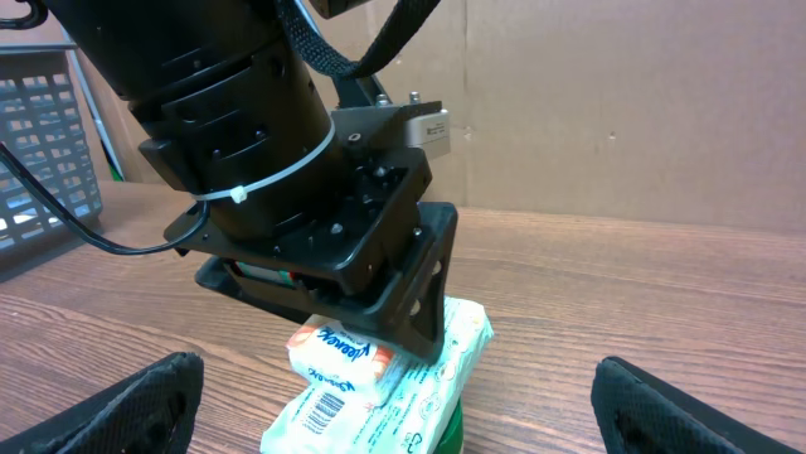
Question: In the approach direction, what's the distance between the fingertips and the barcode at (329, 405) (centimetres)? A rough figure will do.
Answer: 6 cm ahead.

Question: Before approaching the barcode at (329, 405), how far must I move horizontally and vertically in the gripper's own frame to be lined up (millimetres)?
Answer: Move 31 mm left and 73 mm down.

